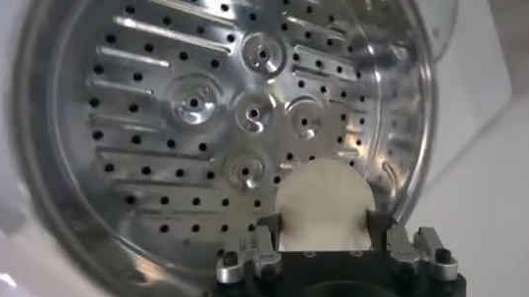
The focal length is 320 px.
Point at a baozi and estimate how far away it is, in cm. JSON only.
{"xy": [322, 206], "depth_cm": 23.5}
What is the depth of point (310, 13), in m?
0.298
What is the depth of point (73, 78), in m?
0.211
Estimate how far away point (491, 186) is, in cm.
55.2
